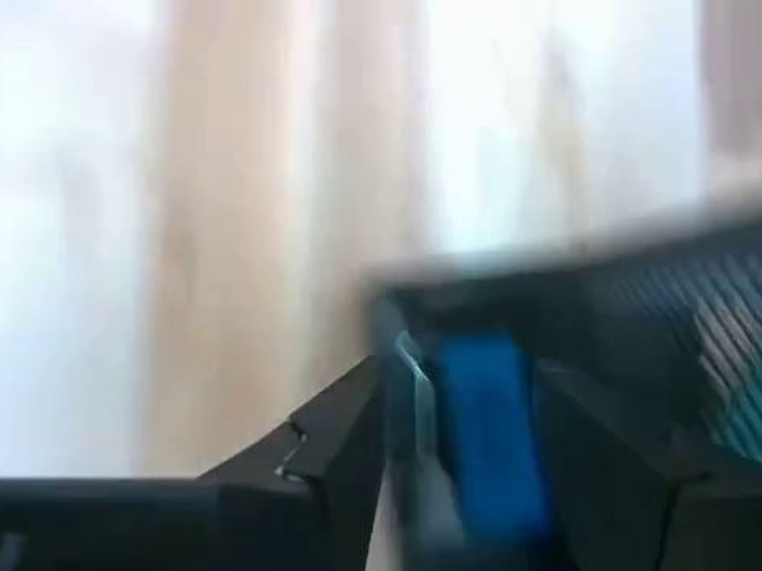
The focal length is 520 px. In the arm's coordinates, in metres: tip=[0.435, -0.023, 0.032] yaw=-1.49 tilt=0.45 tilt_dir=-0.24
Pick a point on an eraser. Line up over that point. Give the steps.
Eraser: at (483, 421)
Where the gripper would land: (430, 362)
Offset right in the image ≈ 0.013 m
Offset up in the image ≈ -0.015 m
Image right, in the arm's axes = (cos(yaw), sin(yaw)) = (cos(-1.49), sin(-1.49)) = (0.081, -0.997)
Image up, in the arm's axes = (-sin(yaw), cos(yaw)) = (0.997, 0.081)
Move = offset right × image right + offset up × image up = 0.013 × (0.081, -0.997) + (-0.015) × (0.997, 0.081) = (-0.014, -0.014) m
Target = tip + move = (0.435, -0.023) + (-0.014, -0.014) = (0.421, -0.037) m
Distance to move = √((-0.014)² + (-0.014)²) = 0.01980 m
Lined up to begin with (within 0.02 m)? 0.01980 < 0.02, so yes
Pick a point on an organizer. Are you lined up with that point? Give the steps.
Organizer: at (729, 318)
Where the gripper would land: (430, 362)
Offset right in the image ≈ 0.098 m
Offset up in the image ≈ 0.013 m
Image right, in the arm's axes = (cos(yaw), sin(yaw)) = (cos(-1.49), sin(-1.49)) = (0.081, -0.997)
Image up, in the arm's axes = (-sin(yaw), cos(yaw)) = (0.997, 0.081)
Move = offset right × image right + offset up × image up = 0.098 × (0.081, -0.997) + 0.013 × (0.997, 0.081) = (0.021, -0.097) m
Target = tip + move = (0.435, -0.023) + (0.021, -0.097) = (0.456, -0.120) m
Distance to move = √(0.021² + (-0.097)²) = 0.099 m
Lined up (within 0.02 m)? 0.099 ≥ 0.02, so no
